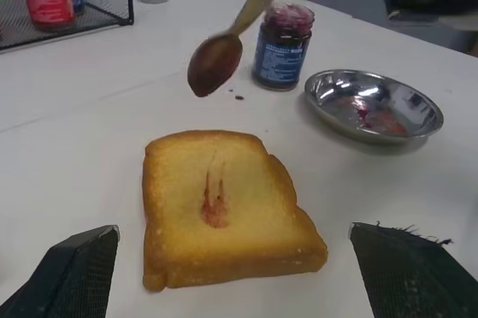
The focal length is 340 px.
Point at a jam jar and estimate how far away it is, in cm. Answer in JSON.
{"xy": [286, 26], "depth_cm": 35.1}
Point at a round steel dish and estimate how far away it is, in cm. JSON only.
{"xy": [370, 107], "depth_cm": 38.1}
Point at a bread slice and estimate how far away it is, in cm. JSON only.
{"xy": [226, 220], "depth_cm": 22.3}
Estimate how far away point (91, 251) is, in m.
0.080
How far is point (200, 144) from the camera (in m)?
0.282
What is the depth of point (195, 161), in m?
0.265
